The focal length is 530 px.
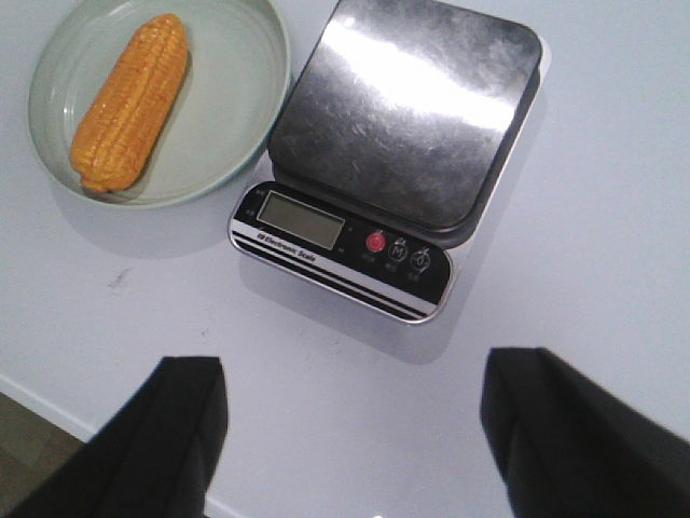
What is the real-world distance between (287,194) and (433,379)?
0.144m

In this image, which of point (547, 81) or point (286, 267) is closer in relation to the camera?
point (286, 267)

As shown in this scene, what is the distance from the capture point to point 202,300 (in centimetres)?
35.3

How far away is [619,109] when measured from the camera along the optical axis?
0.343 metres

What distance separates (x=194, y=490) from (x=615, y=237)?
0.303 m

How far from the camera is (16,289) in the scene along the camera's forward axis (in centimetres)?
37.8

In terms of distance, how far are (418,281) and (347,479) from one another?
12.1 centimetres

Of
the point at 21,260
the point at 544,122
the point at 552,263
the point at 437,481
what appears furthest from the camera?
the point at 21,260

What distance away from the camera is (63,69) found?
1.333 ft

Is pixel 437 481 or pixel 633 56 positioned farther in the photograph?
pixel 633 56

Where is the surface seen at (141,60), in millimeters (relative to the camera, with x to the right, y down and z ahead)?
(-134, -124, 358)

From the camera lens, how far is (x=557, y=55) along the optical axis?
14.17 inches

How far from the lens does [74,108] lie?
1.321 feet

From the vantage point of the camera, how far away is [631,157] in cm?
33.3

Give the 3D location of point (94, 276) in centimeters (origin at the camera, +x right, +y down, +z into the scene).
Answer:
(-17.2, 2.1, 37.0)

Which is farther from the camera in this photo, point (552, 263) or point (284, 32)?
point (284, 32)

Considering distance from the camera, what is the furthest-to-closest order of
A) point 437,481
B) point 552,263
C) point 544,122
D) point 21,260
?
1. point 21,260
2. point 544,122
3. point 552,263
4. point 437,481

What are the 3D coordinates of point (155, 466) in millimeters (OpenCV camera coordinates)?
(-28, 33, 79)

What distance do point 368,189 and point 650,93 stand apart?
19.5cm

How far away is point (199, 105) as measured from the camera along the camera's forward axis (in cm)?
38.8

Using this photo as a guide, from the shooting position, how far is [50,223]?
1.274 ft

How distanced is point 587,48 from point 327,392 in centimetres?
28.3

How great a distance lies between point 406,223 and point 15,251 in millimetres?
284
